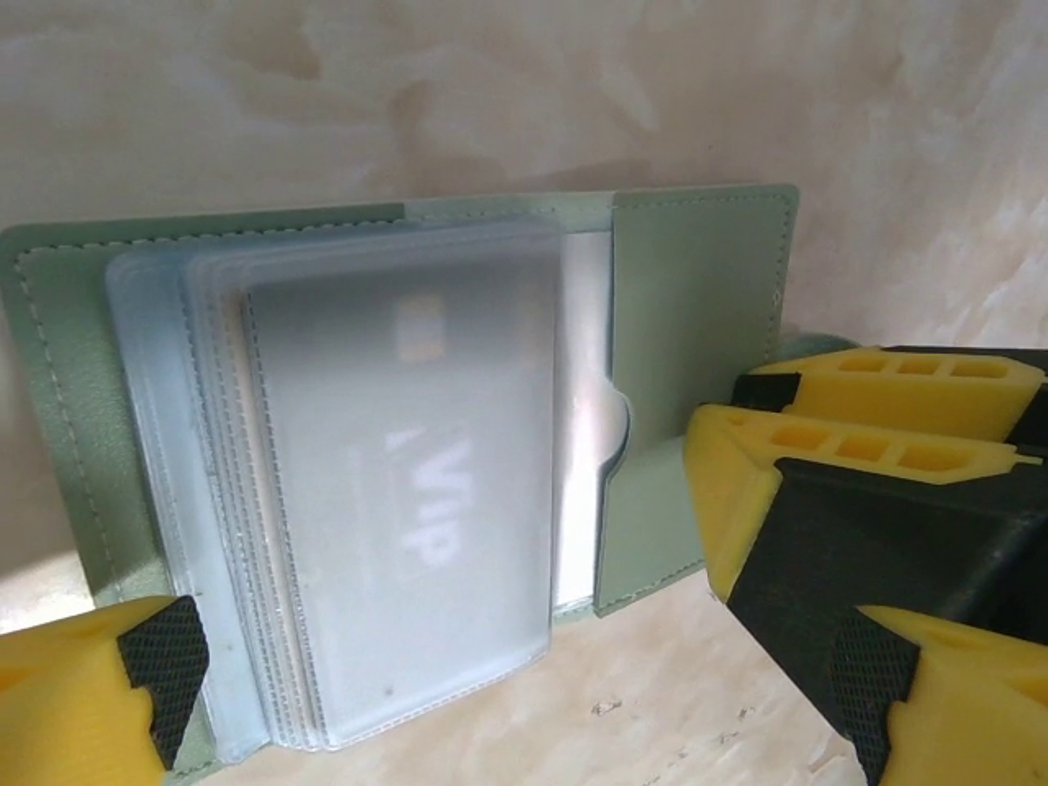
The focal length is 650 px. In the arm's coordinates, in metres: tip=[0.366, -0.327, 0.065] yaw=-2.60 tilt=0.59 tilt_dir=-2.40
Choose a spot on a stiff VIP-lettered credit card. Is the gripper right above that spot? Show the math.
Stiff VIP-lettered credit card: pixel (410, 493)
Going straight down, the gripper lands at: (422, 532)
Gap right in the image ≈ -0.002 m
Gap up in the image ≈ 0.008 m
Image right, in the arm's axes = (cos(yaw), sin(yaw)) = (cos(-2.60), sin(-2.60)) = (-0.857, -0.516)
Image up, in the arm's axes = (-sin(yaw), cos(yaw)) = (0.516, -0.857)
Move = gap right × image right + gap up × image up = -0.002 × (-0.857, -0.516) + 0.008 × (0.516, -0.857) = (0.006, -0.006) m
New position = tip + move = (0.366, -0.327) + (0.006, -0.006) = (0.372, -0.333) m
Distance to move = √(0.006² + (-0.006)²) = 0.008 m
Lined up (within 0.02 m)? 0.008 < 0.02, so yes
